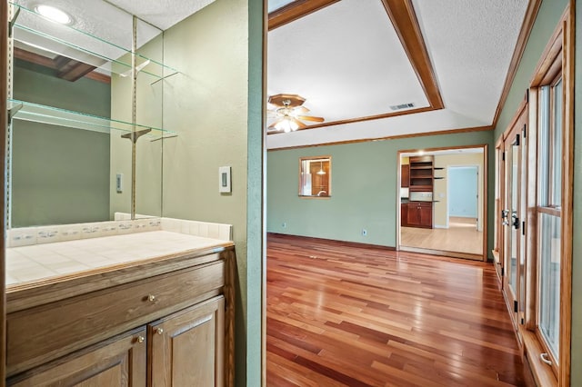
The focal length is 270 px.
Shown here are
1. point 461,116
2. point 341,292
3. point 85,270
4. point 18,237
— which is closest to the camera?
point 85,270

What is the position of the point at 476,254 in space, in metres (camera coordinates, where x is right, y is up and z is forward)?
(3.33, -1.11, 4.91)

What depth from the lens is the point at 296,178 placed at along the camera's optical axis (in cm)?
689

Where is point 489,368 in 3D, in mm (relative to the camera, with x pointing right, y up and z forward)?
(1332, -1173, 1826)

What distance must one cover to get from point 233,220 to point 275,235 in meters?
5.81

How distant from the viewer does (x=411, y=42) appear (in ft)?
7.55

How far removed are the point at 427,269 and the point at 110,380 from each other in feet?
13.9

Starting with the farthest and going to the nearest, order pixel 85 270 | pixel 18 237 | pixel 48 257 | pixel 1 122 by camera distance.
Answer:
pixel 18 237
pixel 48 257
pixel 85 270
pixel 1 122

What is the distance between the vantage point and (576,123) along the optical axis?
110cm

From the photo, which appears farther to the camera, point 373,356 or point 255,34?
point 373,356

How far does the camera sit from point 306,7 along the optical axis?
6.34ft

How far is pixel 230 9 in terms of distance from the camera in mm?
1392

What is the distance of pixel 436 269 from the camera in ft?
13.6

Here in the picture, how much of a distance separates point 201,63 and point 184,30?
308mm

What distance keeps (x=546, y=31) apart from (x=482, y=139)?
3.54 metres

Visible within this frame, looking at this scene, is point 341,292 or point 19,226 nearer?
point 19,226

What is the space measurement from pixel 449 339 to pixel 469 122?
3.61 m

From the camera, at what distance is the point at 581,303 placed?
3.51 feet

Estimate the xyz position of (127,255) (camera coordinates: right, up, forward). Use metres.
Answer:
(-0.64, -0.24, 1.07)

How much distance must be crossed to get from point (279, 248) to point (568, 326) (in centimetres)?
471

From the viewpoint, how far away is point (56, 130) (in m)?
1.42

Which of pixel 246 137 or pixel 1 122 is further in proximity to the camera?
pixel 246 137

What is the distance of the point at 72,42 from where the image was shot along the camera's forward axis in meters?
1.47
